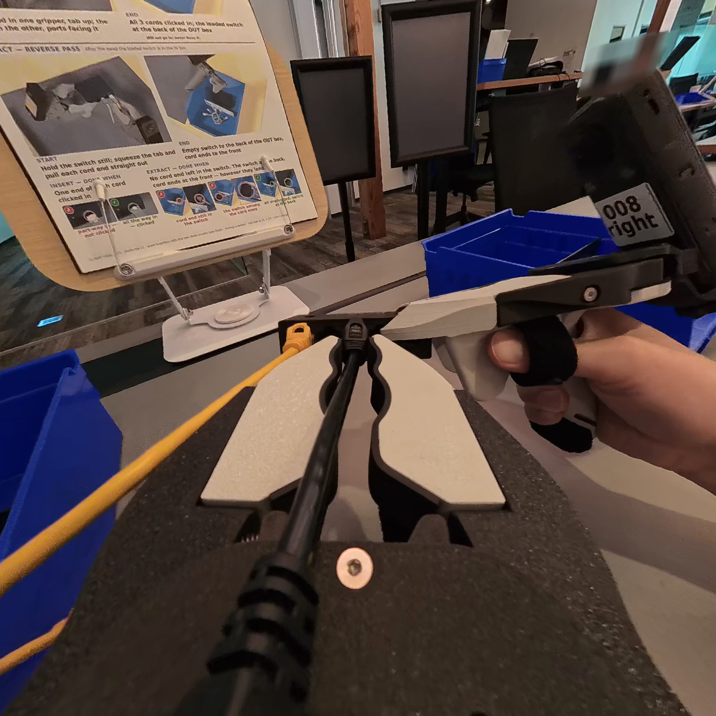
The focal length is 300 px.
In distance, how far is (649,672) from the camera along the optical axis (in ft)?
0.14

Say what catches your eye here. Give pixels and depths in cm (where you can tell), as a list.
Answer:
- black cord (337, 422)
- yellow plug (296, 337): 13.9 cm
- yellow cord (155, 453)
- white stand (232, 321): 48.5 cm
- switch (321, 327): 15.3 cm
- blue bin (50, 445): 19.0 cm

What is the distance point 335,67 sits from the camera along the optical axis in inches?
34.14

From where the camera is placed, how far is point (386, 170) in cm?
476.4

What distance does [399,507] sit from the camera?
0.233ft

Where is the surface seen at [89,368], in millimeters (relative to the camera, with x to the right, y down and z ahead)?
(-391, 15, 437)

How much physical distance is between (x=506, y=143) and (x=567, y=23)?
674.2 centimetres

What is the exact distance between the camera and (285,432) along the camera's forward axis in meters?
0.08

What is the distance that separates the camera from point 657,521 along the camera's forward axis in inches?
8.06

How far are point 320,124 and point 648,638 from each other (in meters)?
1.20

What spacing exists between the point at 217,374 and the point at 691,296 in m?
0.43

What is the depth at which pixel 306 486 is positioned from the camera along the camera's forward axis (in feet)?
0.20

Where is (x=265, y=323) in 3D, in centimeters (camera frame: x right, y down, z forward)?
(-14.8, -5.5, 48.1)

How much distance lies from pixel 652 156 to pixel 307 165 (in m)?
0.38

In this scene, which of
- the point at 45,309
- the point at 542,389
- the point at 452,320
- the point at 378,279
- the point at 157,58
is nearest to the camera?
the point at 452,320

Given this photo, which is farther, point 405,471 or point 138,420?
point 138,420

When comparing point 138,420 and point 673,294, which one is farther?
point 138,420

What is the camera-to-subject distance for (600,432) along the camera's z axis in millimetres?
176
